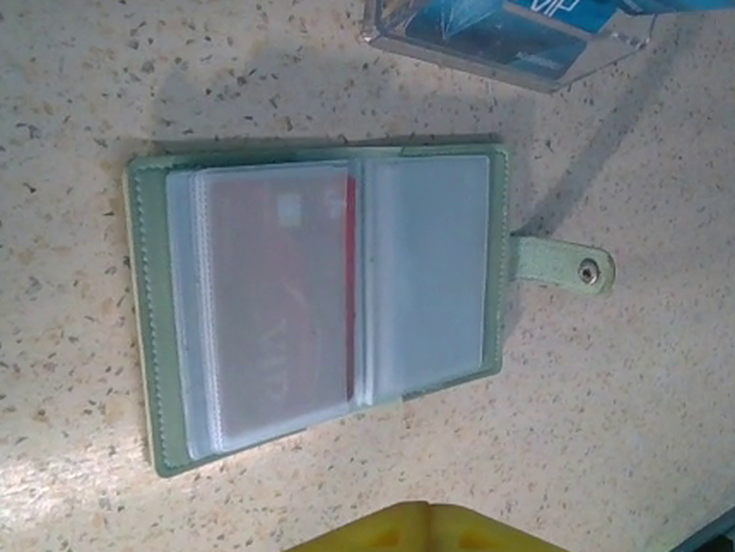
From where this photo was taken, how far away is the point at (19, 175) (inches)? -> 7.4 inches
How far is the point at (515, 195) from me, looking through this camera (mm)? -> 297 millimetres
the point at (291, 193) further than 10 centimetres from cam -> yes
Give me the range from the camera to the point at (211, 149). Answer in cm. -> 21.6 centimetres
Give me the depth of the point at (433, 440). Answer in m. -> 0.299 metres
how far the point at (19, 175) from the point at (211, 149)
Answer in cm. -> 5.5 centimetres
